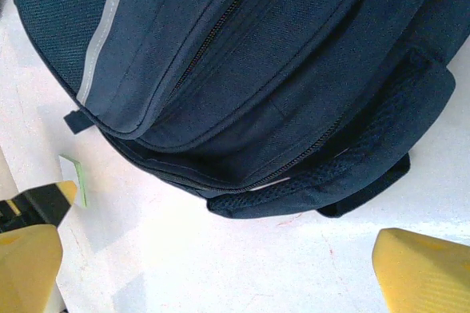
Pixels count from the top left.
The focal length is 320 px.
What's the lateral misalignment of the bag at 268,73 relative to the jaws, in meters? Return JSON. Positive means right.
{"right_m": 0.025}

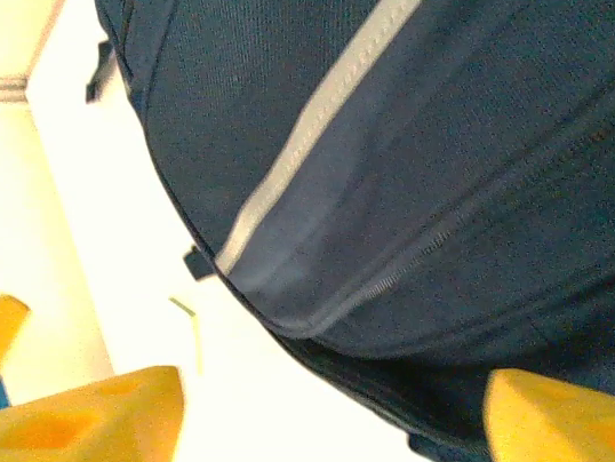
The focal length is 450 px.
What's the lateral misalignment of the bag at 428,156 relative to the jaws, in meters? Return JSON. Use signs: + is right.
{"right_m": 0.028}

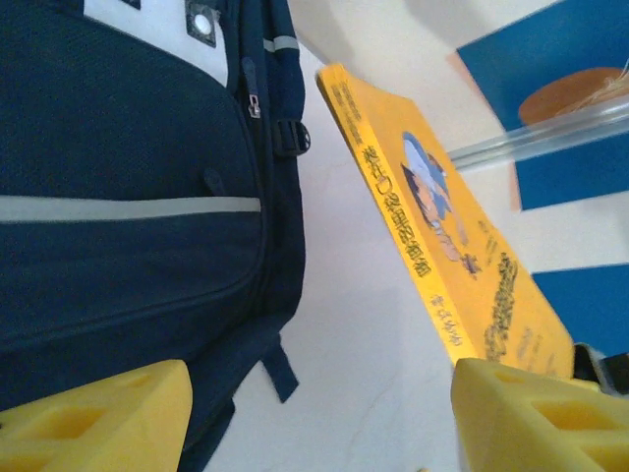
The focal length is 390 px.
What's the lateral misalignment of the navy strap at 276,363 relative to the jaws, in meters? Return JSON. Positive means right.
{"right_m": -0.036}

